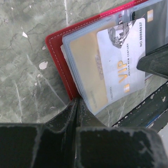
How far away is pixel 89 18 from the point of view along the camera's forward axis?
12.7cm

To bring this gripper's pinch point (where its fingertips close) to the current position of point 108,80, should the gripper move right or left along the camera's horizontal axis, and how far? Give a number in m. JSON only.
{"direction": "right", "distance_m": 0.026}

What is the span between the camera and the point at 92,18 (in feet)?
0.42

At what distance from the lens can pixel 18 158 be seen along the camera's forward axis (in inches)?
1.17

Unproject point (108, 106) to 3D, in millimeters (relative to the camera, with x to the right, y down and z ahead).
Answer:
(34, 31, 187)

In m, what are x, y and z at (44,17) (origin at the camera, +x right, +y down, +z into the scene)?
(-0.032, -0.054, 0.109)

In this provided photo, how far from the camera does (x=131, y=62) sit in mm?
155

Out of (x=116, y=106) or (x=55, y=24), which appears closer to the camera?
(x=55, y=24)

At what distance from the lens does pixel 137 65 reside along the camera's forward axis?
6.29 inches

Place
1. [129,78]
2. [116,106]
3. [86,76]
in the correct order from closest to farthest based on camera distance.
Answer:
[86,76] → [129,78] → [116,106]

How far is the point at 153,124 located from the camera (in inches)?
10.24

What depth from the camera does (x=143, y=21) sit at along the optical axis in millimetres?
140

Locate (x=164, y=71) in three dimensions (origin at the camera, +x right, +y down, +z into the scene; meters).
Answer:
(0.088, -0.013, 0.148)

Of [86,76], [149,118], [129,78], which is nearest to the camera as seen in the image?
[86,76]

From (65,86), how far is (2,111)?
6.0 cm

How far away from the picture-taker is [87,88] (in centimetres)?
13.9

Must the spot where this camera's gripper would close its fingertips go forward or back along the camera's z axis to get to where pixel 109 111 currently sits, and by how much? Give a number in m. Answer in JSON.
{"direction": "forward", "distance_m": 0.042}

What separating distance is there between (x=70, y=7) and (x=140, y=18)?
0.07 meters

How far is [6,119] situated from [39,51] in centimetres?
6.9

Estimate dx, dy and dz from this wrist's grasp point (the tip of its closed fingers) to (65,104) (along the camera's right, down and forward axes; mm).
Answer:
(-21, 3, 2)

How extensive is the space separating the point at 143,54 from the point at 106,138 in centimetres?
14.5

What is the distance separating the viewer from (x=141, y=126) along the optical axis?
248 mm

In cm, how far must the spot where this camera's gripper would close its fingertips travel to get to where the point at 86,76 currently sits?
3.2

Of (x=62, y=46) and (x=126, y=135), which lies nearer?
(x=126, y=135)

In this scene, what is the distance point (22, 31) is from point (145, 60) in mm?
125

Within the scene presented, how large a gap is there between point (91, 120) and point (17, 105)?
2.98 inches
